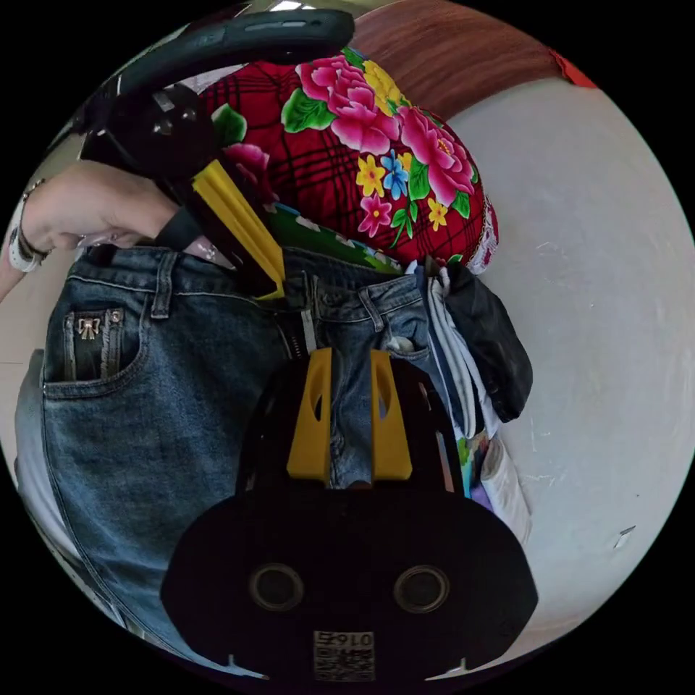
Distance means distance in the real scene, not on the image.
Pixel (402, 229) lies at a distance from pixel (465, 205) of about 23.8 cm.
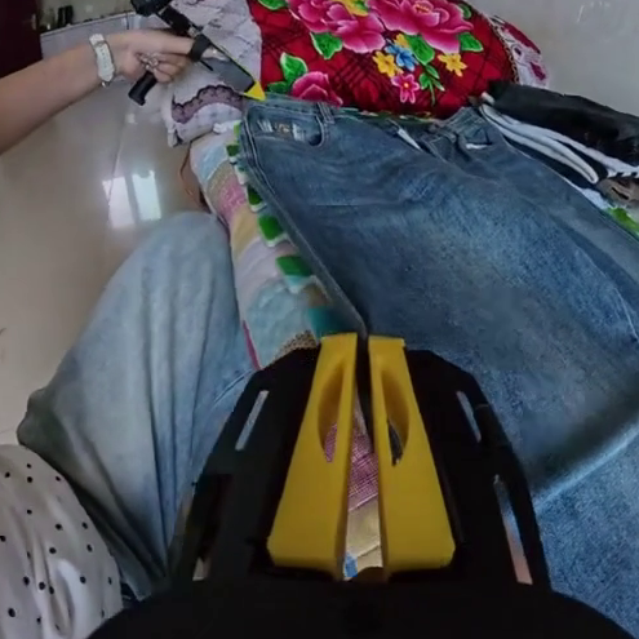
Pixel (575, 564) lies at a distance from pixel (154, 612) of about 22.7 cm.
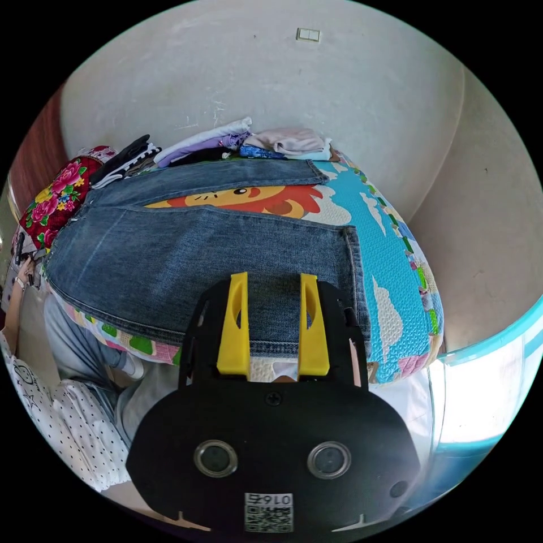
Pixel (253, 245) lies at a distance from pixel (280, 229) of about 6.0 cm.
